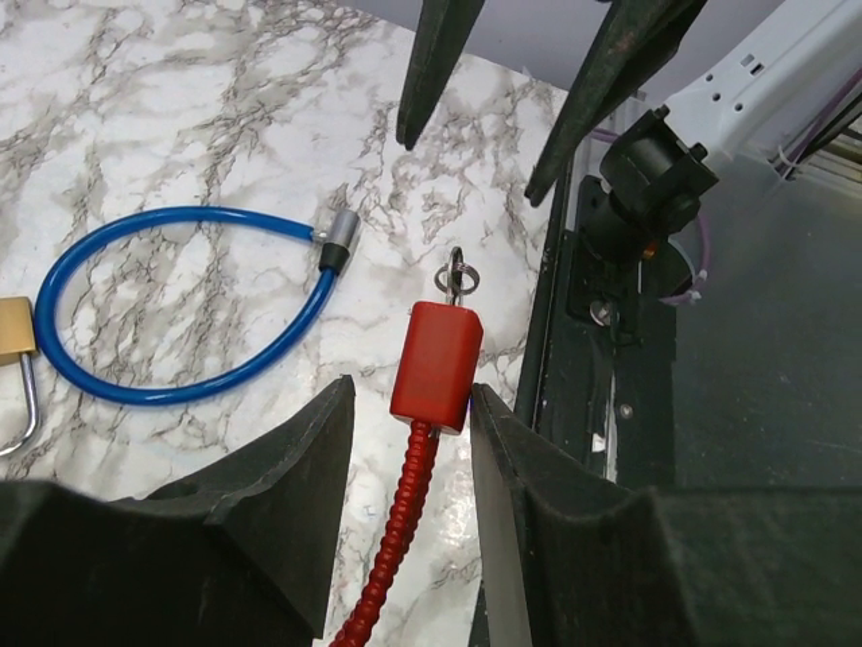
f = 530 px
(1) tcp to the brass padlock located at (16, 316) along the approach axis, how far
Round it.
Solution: Still 16cm.
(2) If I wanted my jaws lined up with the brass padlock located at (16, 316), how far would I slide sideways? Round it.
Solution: It's 28cm to the left.
